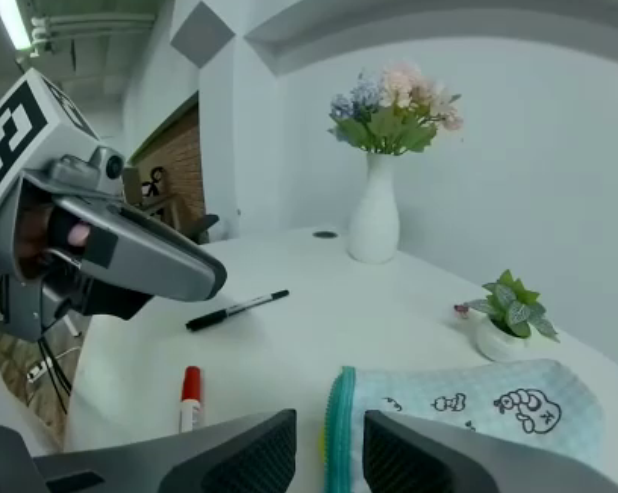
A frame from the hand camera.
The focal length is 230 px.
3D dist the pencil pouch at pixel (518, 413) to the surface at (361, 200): 393 millimetres.
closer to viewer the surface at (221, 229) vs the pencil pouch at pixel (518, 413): The pencil pouch at pixel (518, 413).
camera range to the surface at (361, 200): 428 millimetres.
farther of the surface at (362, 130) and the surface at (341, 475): The surface at (362, 130).
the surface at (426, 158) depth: 554 millimetres.
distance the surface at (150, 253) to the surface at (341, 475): 160 millimetres.
